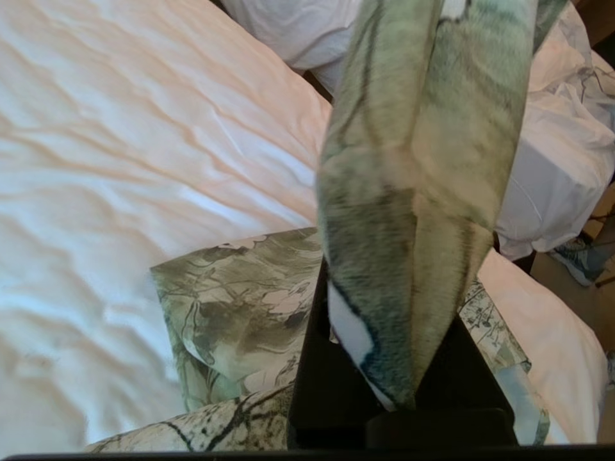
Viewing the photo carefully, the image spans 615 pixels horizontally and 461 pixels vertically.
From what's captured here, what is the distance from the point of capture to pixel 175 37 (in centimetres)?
57.6

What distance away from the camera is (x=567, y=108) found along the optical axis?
0.951 metres

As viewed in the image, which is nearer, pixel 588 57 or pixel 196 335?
pixel 196 335

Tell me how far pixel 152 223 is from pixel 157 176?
0.059 metres

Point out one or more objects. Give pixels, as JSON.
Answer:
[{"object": "shirt", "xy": [411, 193]}]

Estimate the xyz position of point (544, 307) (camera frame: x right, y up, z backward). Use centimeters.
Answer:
(30.3, -9.9, -51.2)

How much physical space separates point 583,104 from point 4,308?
47.96 inches

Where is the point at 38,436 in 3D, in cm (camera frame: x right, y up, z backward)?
(-17.2, -13.2, -27.1)

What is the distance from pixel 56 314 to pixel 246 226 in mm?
178

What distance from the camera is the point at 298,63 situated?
3.125 ft

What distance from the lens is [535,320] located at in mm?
488

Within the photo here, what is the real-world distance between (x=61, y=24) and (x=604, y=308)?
6.051 feet

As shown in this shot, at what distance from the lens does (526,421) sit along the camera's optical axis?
1.227 ft

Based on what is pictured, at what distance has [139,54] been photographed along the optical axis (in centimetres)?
53.0

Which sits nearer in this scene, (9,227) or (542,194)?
(9,227)

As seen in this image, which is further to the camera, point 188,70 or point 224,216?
point 188,70

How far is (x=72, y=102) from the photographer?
0.446 meters

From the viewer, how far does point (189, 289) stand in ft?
1.123
